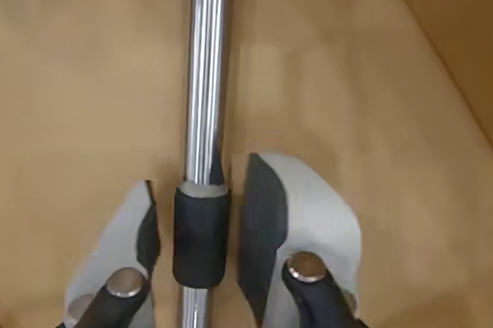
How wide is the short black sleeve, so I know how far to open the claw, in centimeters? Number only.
1.8
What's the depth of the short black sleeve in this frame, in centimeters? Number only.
12.3
